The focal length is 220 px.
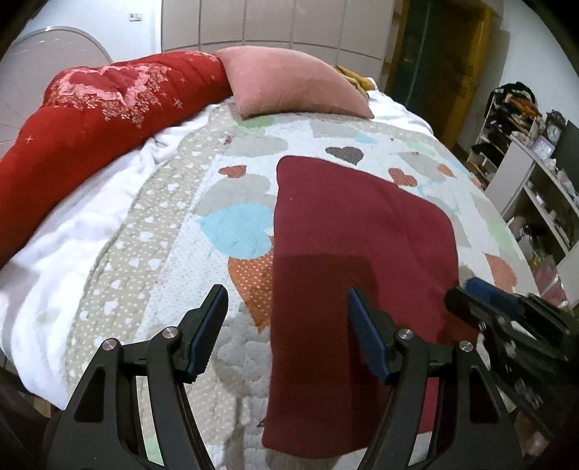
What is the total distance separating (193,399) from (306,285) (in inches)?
5.00

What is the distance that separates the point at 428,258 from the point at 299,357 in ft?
0.440

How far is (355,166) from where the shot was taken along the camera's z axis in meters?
0.370

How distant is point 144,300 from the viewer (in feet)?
0.570

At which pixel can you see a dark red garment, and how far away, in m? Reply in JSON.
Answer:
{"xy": [362, 246], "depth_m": 0.159}

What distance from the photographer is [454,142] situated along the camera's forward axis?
1.862 meters

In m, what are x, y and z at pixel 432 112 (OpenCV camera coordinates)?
(1.964, -1.663, 2.191)

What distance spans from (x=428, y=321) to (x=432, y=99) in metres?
3.345

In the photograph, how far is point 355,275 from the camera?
5.70 inches

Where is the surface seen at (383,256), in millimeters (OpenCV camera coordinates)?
(74, 15, 158)

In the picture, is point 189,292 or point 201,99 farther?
point 201,99

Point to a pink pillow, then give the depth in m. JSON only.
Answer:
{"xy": [293, 87], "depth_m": 0.441}

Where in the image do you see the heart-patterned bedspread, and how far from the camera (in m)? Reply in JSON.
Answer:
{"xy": [232, 188], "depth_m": 0.300}

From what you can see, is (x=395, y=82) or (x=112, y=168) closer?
(x=112, y=168)

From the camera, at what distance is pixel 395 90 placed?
226.9 centimetres

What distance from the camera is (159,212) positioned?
0.253m

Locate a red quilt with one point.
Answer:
(109, 119)

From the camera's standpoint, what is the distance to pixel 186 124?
45.4 centimetres

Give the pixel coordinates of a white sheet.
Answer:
(72, 235)

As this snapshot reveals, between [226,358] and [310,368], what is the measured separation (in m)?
0.078

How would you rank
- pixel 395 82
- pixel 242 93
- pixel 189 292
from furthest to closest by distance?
pixel 395 82, pixel 242 93, pixel 189 292

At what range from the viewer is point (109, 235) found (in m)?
0.215
